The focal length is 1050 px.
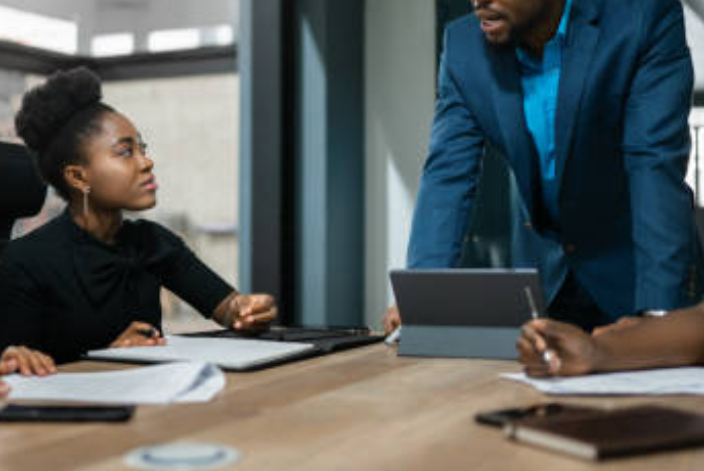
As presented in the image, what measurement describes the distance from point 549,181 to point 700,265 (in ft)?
9.53

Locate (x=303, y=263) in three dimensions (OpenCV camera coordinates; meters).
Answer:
(-0.24, 0.14, 5.25)

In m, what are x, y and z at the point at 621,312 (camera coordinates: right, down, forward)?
(0.60, 0.17, 2.41)

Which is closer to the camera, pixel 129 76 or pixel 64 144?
pixel 64 144

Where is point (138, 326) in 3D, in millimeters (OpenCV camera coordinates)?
(-425, 181, 2069)

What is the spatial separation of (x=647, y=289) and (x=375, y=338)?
1.85 ft

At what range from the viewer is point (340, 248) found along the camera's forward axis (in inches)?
209

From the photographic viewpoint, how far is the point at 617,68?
234cm

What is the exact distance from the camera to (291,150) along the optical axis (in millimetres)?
5243

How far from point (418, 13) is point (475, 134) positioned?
306cm

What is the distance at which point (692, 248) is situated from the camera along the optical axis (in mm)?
2219

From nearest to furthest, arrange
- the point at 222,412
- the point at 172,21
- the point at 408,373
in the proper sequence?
the point at 222,412 → the point at 408,373 → the point at 172,21

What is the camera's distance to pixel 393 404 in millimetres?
1348

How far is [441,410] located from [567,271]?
1.18 m

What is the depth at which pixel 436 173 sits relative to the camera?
244 cm

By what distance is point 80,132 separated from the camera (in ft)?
7.98

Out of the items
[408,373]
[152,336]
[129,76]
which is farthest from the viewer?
[129,76]

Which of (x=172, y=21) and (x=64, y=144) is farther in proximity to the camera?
(x=172, y=21)

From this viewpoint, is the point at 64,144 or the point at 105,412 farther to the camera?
the point at 64,144

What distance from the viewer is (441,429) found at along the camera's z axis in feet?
3.92

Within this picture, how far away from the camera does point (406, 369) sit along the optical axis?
1672 mm

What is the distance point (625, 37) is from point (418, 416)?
134cm

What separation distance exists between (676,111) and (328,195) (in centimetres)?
304
